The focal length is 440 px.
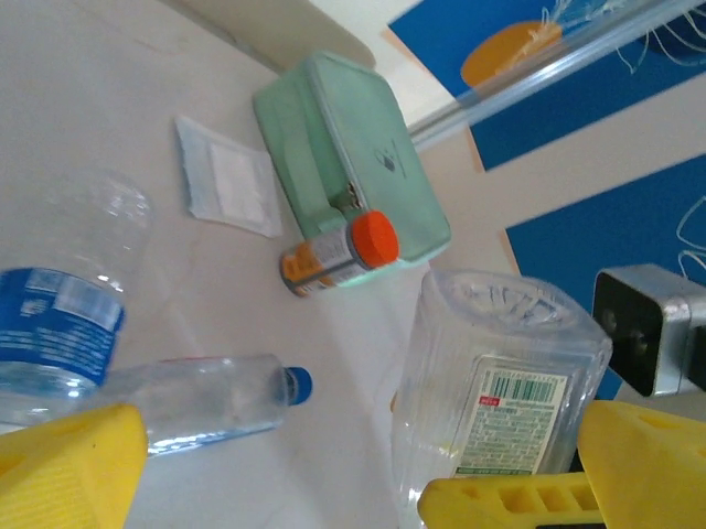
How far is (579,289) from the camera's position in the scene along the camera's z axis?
27.01 inches

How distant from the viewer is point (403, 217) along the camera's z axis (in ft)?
1.64

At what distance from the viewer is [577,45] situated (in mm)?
689

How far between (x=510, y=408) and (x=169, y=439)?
18.8 centimetres

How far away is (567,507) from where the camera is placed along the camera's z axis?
0.13 m

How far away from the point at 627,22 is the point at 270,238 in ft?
2.10

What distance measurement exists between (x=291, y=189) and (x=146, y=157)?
16.1 cm

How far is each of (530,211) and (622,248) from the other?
15.2 centimetres

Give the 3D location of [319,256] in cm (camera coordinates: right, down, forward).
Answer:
(-3.2, -0.7, 40.3)

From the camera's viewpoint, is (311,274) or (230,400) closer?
(230,400)

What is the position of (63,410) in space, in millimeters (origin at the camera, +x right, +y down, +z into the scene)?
(-138, 70, 203)

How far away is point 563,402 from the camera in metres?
0.14

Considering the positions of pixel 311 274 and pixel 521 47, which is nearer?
pixel 311 274

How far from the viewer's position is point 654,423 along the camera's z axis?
79mm

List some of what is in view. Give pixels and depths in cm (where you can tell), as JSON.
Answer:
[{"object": "blue-capped clear bottle", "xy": [210, 402]}, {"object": "ribbed clear bottle", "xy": [502, 386]}, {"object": "orange-capped jar", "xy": [337, 251], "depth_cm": 39.2}, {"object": "flat mint-green case", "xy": [348, 154], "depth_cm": 43.5}, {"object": "white sachet", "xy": [225, 176], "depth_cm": 40.4}]

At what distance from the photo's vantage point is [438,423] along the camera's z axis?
16.1 centimetres

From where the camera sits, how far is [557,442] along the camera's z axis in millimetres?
146

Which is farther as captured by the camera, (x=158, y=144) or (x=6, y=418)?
(x=158, y=144)
